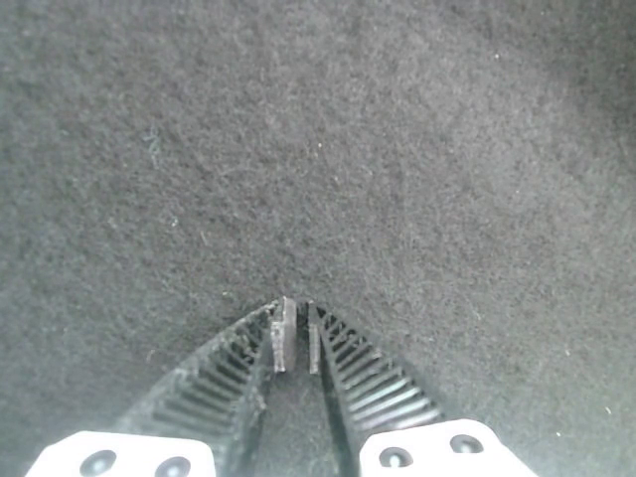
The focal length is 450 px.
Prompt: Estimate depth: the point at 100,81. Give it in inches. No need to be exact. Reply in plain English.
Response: The point at 100,81 sits 5 inches from the camera.

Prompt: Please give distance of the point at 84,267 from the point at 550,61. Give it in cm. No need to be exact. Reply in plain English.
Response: In the real scene, the point at 84,267 and the point at 550,61 are separated by 15 centimeters, point to point.

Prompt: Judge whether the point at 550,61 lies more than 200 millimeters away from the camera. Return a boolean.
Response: false

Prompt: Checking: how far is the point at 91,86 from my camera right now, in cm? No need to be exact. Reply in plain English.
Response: The camera sees the point at 91,86 at a depth of 13 centimeters.

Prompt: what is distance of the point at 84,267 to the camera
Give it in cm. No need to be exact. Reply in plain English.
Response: The z-distance from the camera to the point at 84,267 is 13 centimeters.

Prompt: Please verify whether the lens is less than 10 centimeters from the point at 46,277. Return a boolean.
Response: false

